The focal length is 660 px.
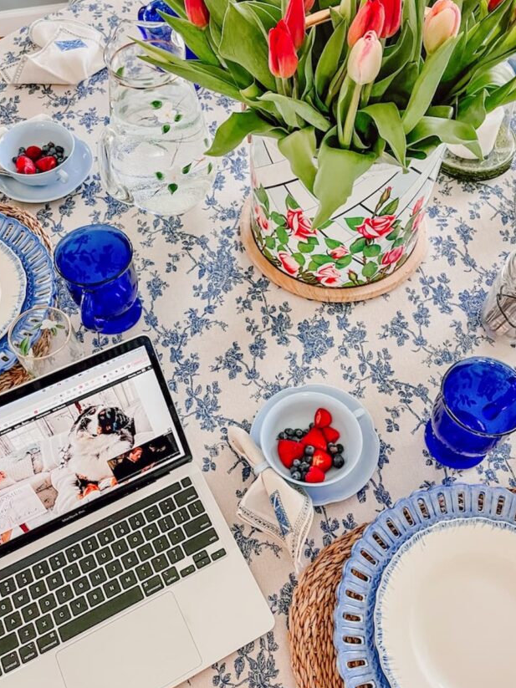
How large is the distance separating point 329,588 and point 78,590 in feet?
0.92

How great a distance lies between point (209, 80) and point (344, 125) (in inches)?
5.9

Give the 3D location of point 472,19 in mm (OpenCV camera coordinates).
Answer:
(225, -341, 687)

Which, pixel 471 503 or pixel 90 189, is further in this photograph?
pixel 90 189

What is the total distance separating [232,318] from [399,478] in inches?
12.7

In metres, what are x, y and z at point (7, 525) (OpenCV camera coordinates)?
(-0.28, 0.20, 0.73)

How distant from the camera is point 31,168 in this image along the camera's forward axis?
100 centimetres

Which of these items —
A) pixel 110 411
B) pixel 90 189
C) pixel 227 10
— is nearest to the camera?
pixel 227 10

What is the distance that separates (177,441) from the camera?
30.3 inches

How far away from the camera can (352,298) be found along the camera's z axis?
932 millimetres

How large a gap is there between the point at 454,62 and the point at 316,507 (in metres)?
0.52

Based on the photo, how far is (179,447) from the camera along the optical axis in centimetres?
77

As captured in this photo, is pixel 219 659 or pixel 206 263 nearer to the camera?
pixel 219 659

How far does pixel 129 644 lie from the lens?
2.33ft

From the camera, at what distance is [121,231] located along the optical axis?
3.13ft

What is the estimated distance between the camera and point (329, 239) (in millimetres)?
810

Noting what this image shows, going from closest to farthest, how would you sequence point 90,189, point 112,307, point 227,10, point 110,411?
point 227,10
point 110,411
point 112,307
point 90,189

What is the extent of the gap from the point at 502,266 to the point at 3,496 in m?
0.75

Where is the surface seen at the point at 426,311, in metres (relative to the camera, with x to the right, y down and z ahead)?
(0.24, -0.05, 0.94)

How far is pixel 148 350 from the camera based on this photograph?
0.70 metres

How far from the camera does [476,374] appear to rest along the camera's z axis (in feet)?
2.78

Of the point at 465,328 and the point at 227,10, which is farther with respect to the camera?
the point at 465,328

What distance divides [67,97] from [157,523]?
77 centimetres
